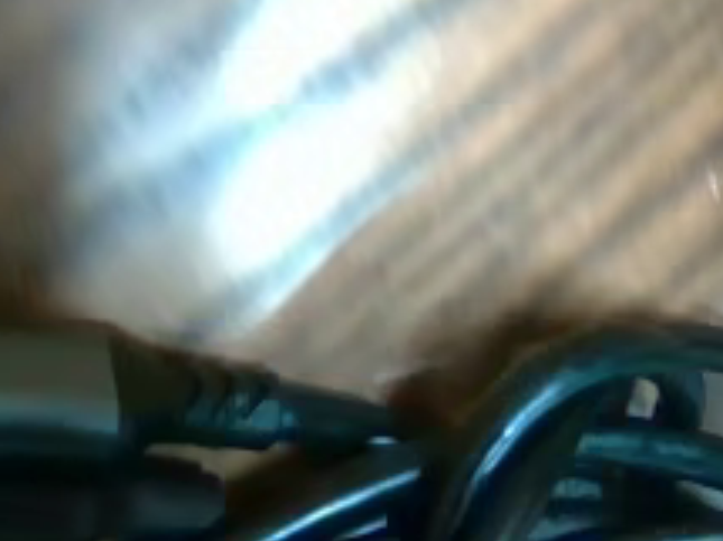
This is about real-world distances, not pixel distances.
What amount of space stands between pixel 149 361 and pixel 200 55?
25 millimetres

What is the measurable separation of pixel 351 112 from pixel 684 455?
4.8 centimetres

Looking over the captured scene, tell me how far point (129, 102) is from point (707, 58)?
5.7cm

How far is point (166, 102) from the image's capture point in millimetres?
90

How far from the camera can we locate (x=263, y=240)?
0.097m

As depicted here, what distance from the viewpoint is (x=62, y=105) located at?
0.087 metres

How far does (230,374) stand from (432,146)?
0.027 meters

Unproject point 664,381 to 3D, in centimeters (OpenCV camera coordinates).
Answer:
(3.1, 1.1, 11.1)

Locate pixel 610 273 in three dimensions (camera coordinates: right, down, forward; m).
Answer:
(0.026, 0.000, 0.111)

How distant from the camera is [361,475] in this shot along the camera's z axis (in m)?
0.098

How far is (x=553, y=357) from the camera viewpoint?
103 mm

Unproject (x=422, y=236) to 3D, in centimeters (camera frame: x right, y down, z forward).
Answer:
(0.6, -0.3, 10.2)

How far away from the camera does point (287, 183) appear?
96mm

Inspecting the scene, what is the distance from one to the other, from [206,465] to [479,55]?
0.044 metres

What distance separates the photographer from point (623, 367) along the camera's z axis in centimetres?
10.6

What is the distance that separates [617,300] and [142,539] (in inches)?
2.07

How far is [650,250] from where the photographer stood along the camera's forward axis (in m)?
0.112

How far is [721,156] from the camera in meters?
0.112
